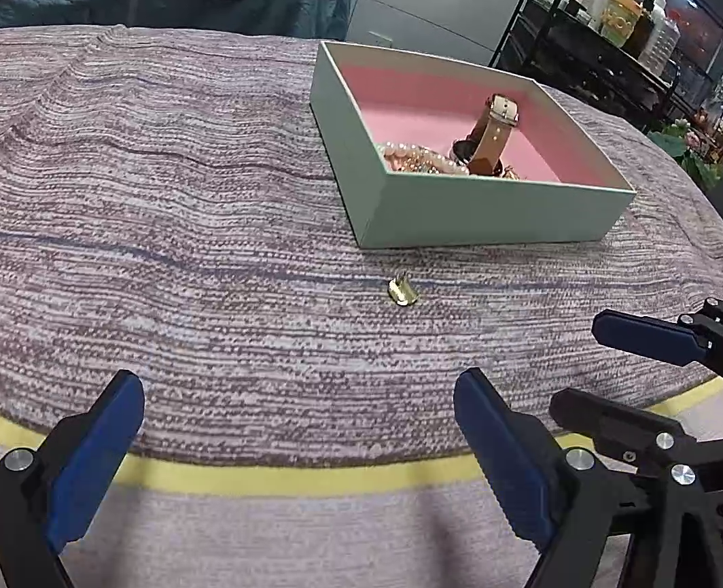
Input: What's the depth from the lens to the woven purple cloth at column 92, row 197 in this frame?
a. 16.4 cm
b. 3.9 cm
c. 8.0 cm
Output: a.
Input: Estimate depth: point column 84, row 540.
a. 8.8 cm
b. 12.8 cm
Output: a.
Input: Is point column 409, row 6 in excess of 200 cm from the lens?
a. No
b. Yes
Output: a.
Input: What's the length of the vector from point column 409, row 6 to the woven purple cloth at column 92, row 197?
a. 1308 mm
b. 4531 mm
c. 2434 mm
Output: a.
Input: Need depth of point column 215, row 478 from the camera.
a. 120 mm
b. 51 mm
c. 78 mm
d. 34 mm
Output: a.
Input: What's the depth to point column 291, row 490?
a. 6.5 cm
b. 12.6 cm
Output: b.
